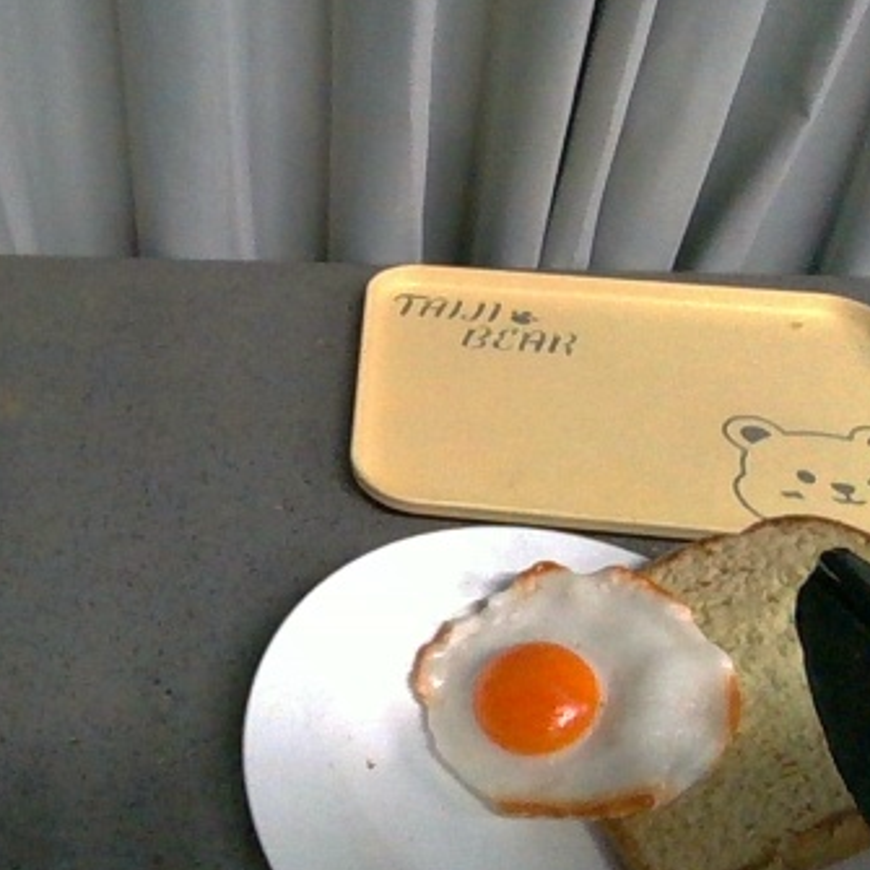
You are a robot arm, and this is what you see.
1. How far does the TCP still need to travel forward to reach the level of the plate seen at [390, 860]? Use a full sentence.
In the pointing direction, the distance still to close between the jaws and the plate seen at [390, 860] is 0.128 m.
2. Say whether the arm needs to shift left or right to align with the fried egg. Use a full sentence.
To grasp the fried egg, the jaws have to slide right.
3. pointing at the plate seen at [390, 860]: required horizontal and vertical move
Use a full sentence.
To face the plate seen at [390, 860] head-on, the hand should translate 0.026 m right and 0.235 m down.
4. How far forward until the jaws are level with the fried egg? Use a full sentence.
The fingertips would come level with the fried egg after a forward move of 0.167 m.
